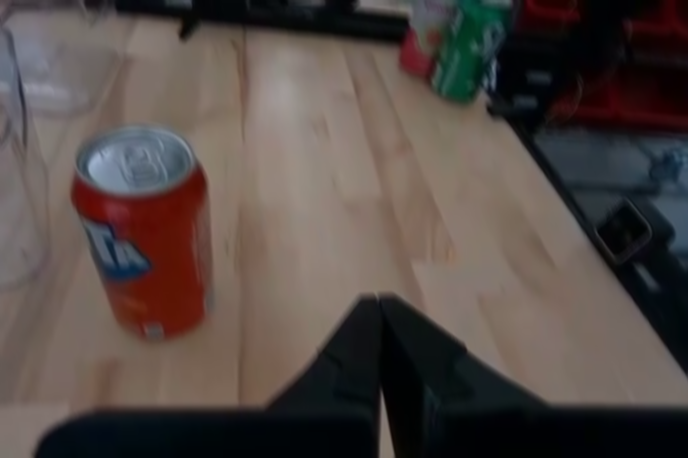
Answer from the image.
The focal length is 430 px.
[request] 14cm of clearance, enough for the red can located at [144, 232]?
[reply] Yes.
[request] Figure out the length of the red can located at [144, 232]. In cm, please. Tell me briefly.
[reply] 12.8cm end to end.
